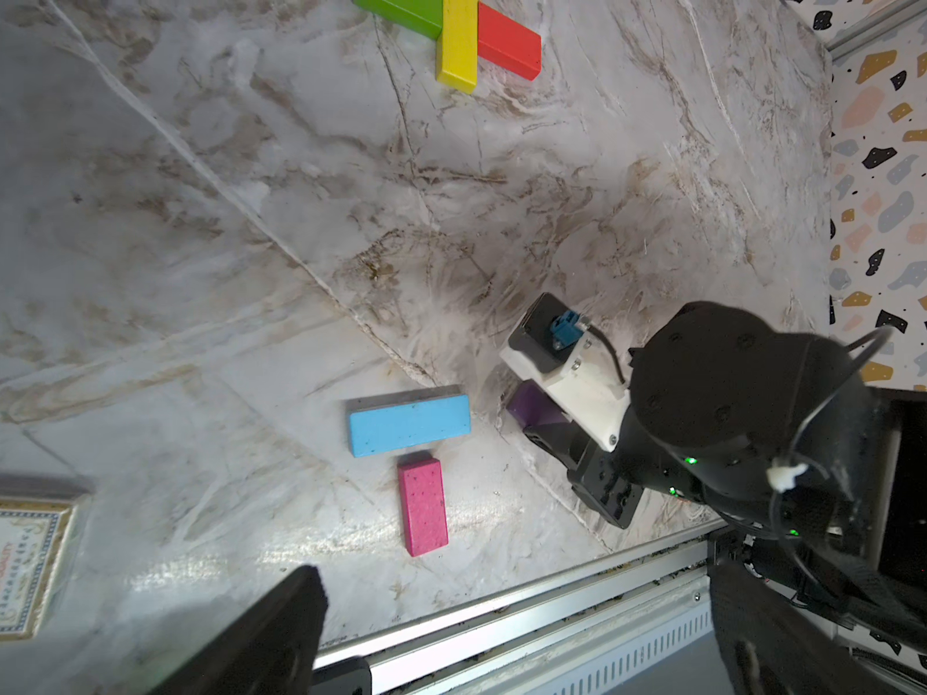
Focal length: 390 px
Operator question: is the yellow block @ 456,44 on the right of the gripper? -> No.
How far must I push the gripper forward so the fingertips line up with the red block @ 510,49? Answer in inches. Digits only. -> 13.0
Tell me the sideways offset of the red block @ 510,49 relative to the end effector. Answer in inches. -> 0.2 left
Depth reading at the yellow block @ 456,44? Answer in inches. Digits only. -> 11.6
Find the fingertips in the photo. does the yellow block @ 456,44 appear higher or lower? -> Higher.
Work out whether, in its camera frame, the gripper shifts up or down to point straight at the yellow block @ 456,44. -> up
